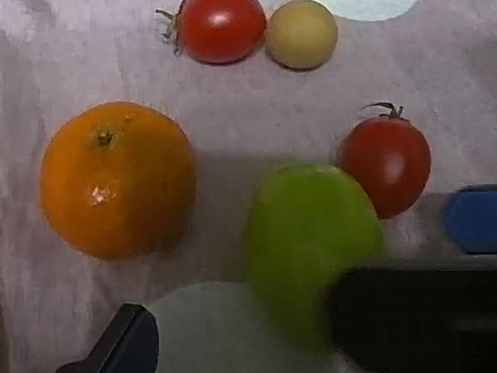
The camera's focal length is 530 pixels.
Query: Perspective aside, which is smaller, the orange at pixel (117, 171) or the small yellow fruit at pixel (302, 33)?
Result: The small yellow fruit
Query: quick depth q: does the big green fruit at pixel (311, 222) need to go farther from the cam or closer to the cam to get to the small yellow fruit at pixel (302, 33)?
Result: Farther
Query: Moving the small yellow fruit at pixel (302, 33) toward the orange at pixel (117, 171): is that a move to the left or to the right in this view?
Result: Left
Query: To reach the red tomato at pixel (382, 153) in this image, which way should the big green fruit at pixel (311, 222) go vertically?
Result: Up
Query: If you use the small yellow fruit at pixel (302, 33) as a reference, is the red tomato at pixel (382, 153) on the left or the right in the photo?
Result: Right
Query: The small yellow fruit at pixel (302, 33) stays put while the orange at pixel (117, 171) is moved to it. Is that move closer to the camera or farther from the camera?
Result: Farther
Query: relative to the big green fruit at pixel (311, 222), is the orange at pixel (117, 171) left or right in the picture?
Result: Left
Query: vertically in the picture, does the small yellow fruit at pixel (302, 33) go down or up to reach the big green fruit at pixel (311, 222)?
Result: Down
